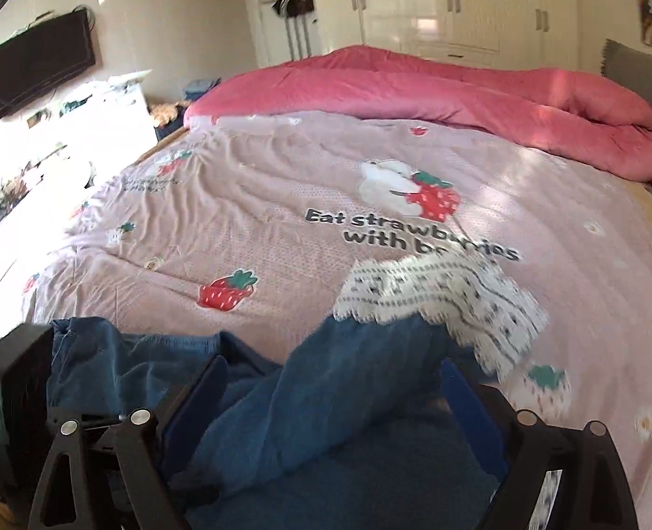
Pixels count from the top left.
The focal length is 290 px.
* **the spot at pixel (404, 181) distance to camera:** 38 cm
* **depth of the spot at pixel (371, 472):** 14 cm
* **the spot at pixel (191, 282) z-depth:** 30 cm
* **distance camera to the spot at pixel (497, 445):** 6 cm
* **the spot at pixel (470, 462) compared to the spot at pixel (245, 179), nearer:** the spot at pixel (470, 462)
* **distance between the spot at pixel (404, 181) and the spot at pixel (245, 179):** 26 cm
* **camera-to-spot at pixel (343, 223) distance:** 34 cm
